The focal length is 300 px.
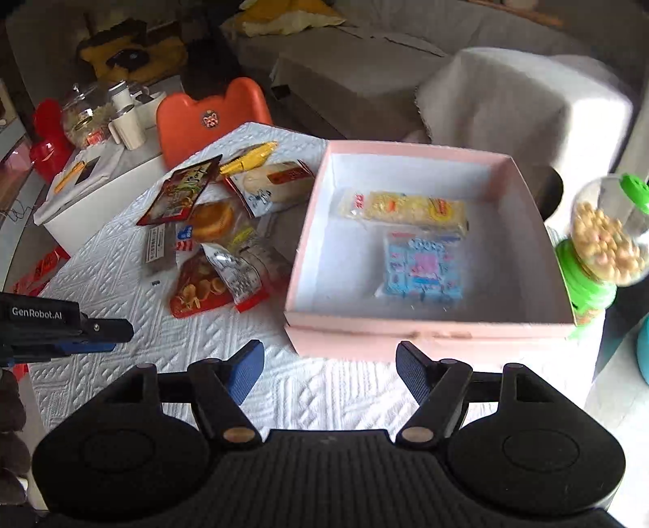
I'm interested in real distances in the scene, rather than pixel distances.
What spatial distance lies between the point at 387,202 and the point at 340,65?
92.7 centimetres

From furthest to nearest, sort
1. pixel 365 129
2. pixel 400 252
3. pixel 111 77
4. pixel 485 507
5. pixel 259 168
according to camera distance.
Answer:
1. pixel 111 77
2. pixel 365 129
3. pixel 259 168
4. pixel 400 252
5. pixel 485 507

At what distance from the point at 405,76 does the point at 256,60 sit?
4.189 ft

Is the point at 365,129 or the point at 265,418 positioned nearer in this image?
the point at 265,418

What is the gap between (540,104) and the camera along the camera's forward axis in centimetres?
29.9

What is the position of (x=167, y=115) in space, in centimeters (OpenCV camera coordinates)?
(-40.6, -39.8, 60.9)

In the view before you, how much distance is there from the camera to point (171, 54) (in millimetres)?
1784

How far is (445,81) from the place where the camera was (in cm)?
44.1

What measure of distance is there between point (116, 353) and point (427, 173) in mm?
371

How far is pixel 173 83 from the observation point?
4.114 feet

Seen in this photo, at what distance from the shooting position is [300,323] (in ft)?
0.597

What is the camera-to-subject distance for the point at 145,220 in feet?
1.149

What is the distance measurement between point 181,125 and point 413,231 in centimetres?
67.1

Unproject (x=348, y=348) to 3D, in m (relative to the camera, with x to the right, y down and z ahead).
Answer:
(0.014, 0.052, 0.204)

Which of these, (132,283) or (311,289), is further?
(132,283)

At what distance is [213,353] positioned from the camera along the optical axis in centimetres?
24.1

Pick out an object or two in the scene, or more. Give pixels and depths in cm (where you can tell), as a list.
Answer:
- covered seat (523, 102): 32.5 cm
- orange chair (211, 114): 63.4 cm
- green candy dispenser (604, 248)
- white side table (101, 209): 73.1 cm
- long yellow cracker pack (404, 209): 29.0 cm
- pink box (426, 327): 16.5 cm

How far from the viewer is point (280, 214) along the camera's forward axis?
0.315m
